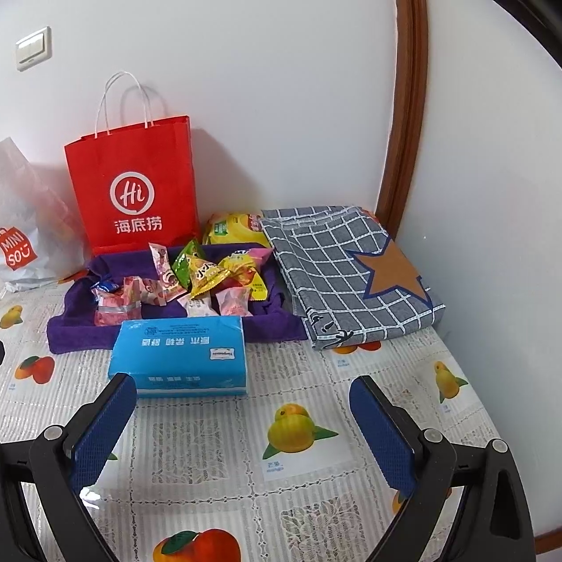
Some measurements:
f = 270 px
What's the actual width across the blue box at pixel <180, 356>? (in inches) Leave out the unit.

3.7

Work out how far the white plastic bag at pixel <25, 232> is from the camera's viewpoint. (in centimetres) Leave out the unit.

38.1

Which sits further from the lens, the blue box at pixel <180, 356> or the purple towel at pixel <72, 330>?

purple towel

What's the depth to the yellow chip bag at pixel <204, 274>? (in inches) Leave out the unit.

15.8

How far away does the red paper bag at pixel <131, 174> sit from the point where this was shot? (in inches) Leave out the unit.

15.8

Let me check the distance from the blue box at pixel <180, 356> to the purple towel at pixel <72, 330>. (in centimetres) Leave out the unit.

18.7

